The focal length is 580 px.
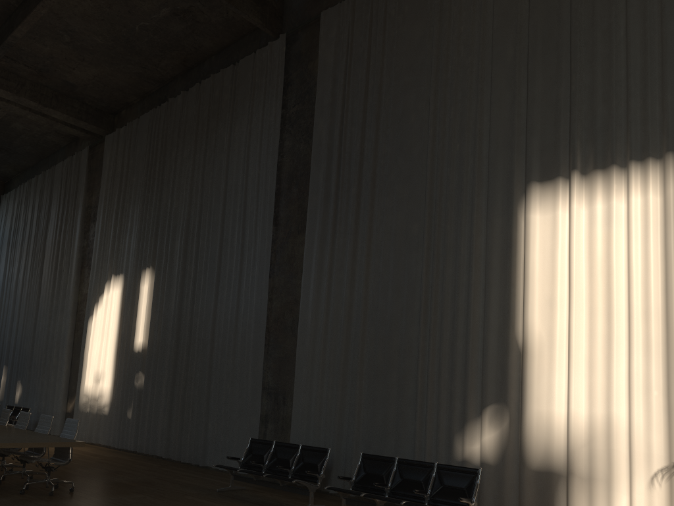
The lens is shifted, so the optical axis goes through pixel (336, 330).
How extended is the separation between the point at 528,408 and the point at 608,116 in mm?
3636

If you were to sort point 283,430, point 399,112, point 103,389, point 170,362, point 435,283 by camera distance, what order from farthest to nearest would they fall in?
point 103,389 → point 170,362 → point 283,430 → point 399,112 → point 435,283

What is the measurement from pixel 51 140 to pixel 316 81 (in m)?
11.9

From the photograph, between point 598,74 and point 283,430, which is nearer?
point 598,74

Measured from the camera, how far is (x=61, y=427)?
16.4m

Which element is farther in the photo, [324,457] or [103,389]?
[103,389]

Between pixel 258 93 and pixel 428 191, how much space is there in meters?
5.30

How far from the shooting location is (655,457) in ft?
20.1

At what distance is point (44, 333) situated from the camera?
17902 millimetres

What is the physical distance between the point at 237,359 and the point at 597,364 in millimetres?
6735

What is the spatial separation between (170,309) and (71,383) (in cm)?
548

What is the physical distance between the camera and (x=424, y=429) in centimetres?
817

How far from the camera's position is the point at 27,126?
1786cm

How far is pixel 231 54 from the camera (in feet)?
42.8

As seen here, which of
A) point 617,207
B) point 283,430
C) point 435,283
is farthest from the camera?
point 283,430

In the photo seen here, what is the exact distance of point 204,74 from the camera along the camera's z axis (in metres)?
13.7

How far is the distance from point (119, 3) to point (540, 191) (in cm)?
976

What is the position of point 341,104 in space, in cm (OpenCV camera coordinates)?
(7, -394, 1005)

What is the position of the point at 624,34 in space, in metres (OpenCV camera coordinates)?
(3.47, -3.57, 6.97)

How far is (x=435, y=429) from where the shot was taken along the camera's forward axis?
803 cm

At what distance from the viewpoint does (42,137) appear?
61.1 feet

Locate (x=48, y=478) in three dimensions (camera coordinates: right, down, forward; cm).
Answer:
(-406, 207, 815)

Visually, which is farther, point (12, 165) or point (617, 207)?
point (12, 165)
